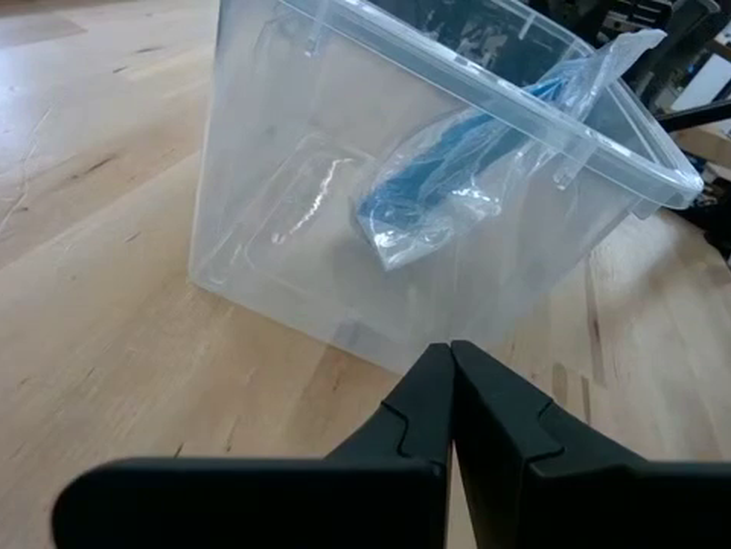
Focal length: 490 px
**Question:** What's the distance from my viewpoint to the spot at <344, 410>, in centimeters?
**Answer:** Close to 22.3 cm.

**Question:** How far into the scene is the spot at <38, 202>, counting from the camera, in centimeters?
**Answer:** Maybe 24.5 cm.

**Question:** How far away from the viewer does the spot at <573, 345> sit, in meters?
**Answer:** Its depth is about 0.327 m.

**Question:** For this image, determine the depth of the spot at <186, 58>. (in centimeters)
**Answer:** 40.6 cm, roughly.

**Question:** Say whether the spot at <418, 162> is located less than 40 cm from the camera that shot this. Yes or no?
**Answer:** Yes.

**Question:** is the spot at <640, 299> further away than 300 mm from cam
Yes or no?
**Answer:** Yes.

